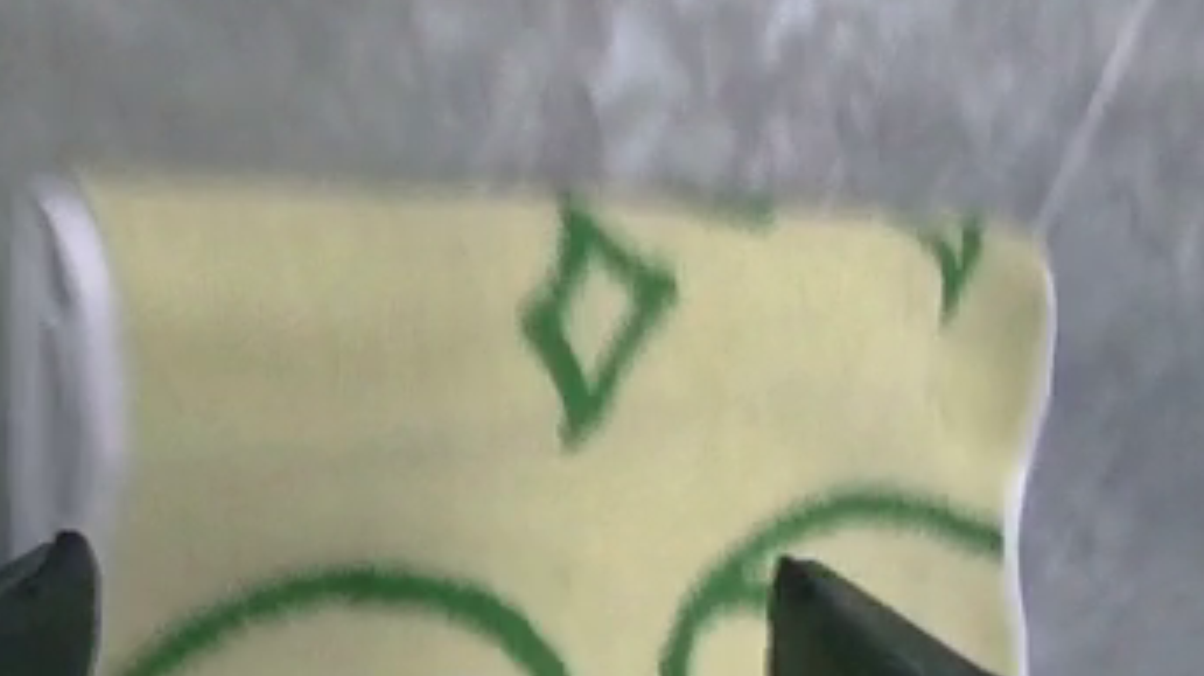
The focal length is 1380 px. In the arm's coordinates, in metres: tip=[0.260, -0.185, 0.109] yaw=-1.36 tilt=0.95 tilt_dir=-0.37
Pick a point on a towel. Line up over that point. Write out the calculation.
Towel: at (442, 481)
Going straight down, the gripper lands at: (143, 478)
Offset right in the image ≈ 0.059 m
Offset up in the image ≈ -0.006 m
Image right, in the arm's axes = (cos(yaw), sin(yaw)) = (cos(-1.36), sin(-1.36)) = (0.209, -0.978)
Image up, in the arm's axes = (-sin(yaw), cos(yaw)) = (0.978, 0.209)
Move = offset right * image right + offset up * image up = 0.059 * (0.209, -0.978) + (-0.006) * (0.978, 0.209) = (0.006, -0.059) m
Target = tip + move = (0.260, -0.185) + (0.006, -0.059) = (0.266, -0.244) m
Length of the move = sqrt(0.006^2 + (-0.059)^2) = 0.059 m
Lined up before the move (within 0.02 m)? 0.059 >= 0.02, so no
